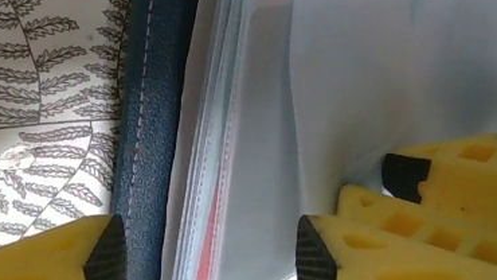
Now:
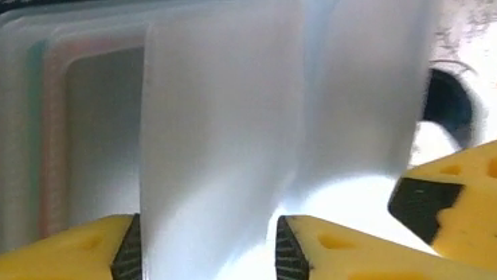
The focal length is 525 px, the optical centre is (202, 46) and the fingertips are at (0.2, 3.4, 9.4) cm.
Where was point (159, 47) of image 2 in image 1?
out of view
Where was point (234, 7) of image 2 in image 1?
out of view
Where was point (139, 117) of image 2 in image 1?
[288, 52]
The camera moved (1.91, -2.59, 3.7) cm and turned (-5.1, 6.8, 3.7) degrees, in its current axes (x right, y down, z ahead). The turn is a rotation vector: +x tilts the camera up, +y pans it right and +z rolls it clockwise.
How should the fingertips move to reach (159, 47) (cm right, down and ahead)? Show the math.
Match in image 1: out of view, so can't triangulate
Estimated depth ≈ 10.3 cm
Right of the camera = (x - centre x) · depth / focal length = (159 - 202) · 10.3 / 525 = -0.8 cm
Down from the camera = (y - centre y) · depth / focal length = (47 - 46) · 10.3 / 525 = 0.0 cm
Offset = (right, down, depth) - fingertips = (-0.8, 0.0, 10.3) - (0.2, 3.4, 9.4) = (-1.0, -3.4, 0.9) cm
Between the fingers? no
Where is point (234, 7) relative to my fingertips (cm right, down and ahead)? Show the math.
Match in image 1: out of view, so can't triangulate
Estimated depth ≈ 11.4 cm
Right of the camera = (x - centre x) · depth / focal length = (234 - 202) · 11.4 / 525 = 0.7 cm
Down from the camera = (y - centre y) · depth / focal length = (7 - 46) · 11.4 / 525 = -0.8 cm
Offset = (right, down, depth) - fingertips = (0.7, -0.8, 11.4) - (0.2, 3.4, 9.4) = (0.5, -4.2, 2.0) cm
Between the fingers? no
